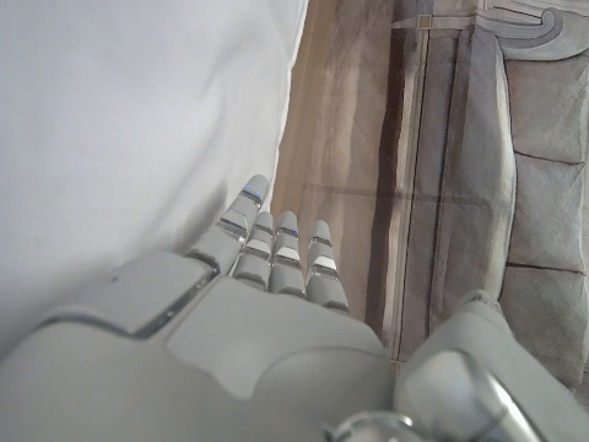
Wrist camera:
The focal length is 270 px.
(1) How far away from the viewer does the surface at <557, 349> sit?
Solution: about 44.0 centimetres
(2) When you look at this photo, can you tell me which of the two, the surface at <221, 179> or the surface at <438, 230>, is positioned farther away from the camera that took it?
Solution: the surface at <438, 230>
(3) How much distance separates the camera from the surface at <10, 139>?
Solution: about 7.4 centimetres
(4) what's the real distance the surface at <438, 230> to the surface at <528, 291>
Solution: about 17.9 centimetres
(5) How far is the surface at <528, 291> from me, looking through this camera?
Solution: about 44.8 centimetres
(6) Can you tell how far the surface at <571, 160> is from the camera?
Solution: about 47.5 centimetres
